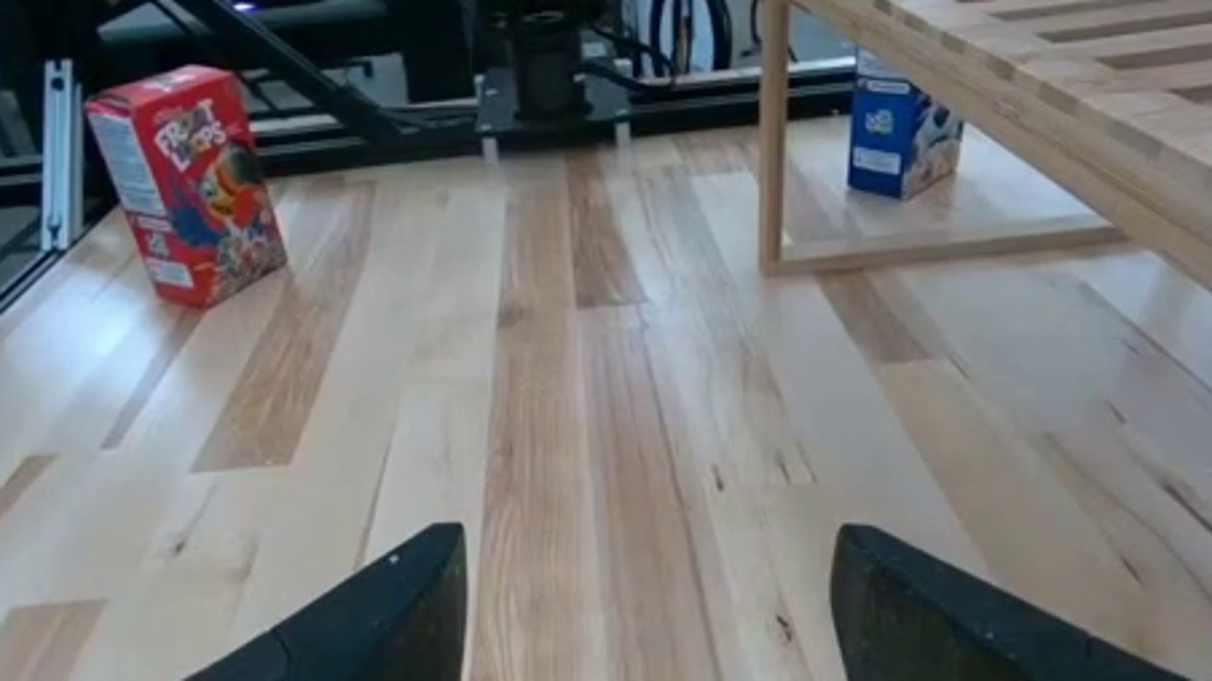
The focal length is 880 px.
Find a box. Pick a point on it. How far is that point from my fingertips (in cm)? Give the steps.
Where the fingertips would meet: at (653, 566), depth ≈ 10.9 cm
Box: at (172, 132), depth ≈ 49.2 cm
Ahead = object depth − fingertip depth = 49.2 − 10.9 = 38.3 cm
Right of the fingertips ≈ -23.4 cm
Down from the fingertips ≈ -17.9 cm
Distance = √(ahead² + right² + down²) = √(38.3² + (-23.4)² + (-17.9)²) = 48.3 cm
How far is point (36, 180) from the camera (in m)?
0.736
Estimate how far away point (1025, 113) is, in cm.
19.3
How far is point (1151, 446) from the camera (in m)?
0.347
